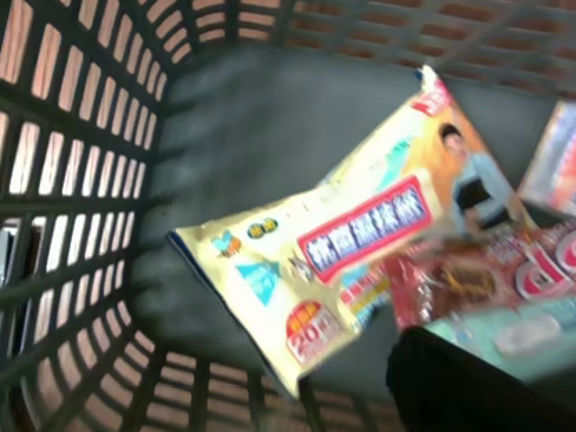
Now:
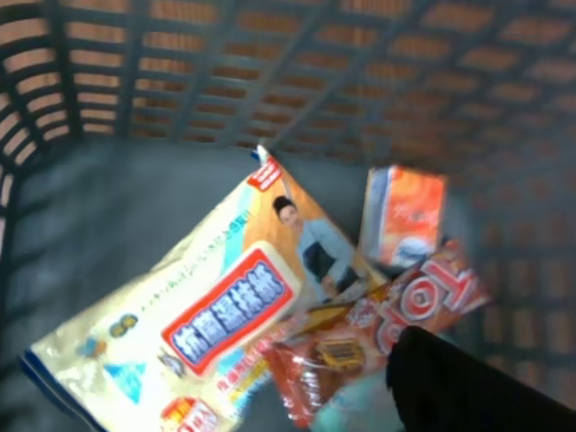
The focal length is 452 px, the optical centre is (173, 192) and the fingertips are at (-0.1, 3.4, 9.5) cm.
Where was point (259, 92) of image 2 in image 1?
[438, 0]
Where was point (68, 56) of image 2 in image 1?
out of view
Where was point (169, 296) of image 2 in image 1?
[316, 208]
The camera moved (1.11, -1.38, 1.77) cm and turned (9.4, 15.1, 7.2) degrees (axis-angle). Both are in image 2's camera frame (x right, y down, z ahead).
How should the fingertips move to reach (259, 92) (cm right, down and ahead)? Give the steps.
Same point in image 1: (438, 0)
Lens distortion: small, but there's too little parallax to triangulate reliably
Depth: about 24.8 cm
Right of the camera = (x - centre x) * depth / focal length = (259 - 173) * 24.8 / 452 = 4.7 cm
Down from the camera = (y - centre y) * depth / focal length = (92 - 192) * 24.8 / 452 = -5.5 cm
Offset = (right, down, depth) - fingertips = (4.7, -5.5, 24.8) - (-0.1, 3.4, 9.5) = (4.8, -8.9, 15.3) cm
Between the fingers? no
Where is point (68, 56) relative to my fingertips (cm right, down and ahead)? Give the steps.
Same point in image 1: out of view, so can't triangulate
Depth: about 21.9 cm
Right of the camera = (x - centre x) * depth / focal length = (68 - 173) * 21.9 / 452 = -5.1 cm
Down from the camera = (y - centre y) * depth / focal length = (56 - 192) * 21.9 / 452 = -6.6 cm
Offset = (right, down, depth) - fingertips = (-5.1, -6.6, 21.9) - (-0.1, 3.4, 9.5) = (-5.0, -10.0, 12.4) cm
Between the fingers? no
